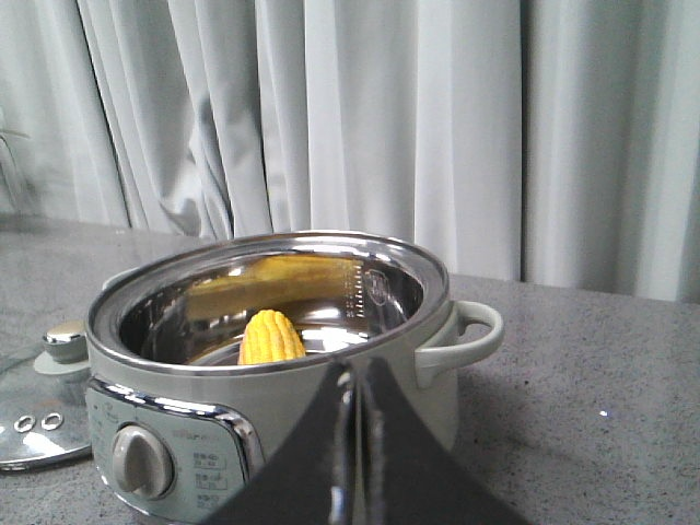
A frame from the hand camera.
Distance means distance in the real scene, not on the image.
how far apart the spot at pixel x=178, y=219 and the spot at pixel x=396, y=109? 49.1 cm
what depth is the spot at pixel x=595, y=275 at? 68.1 cm
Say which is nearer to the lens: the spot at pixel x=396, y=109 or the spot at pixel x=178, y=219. the spot at pixel x=396, y=109
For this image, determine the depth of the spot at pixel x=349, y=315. 48.4 cm
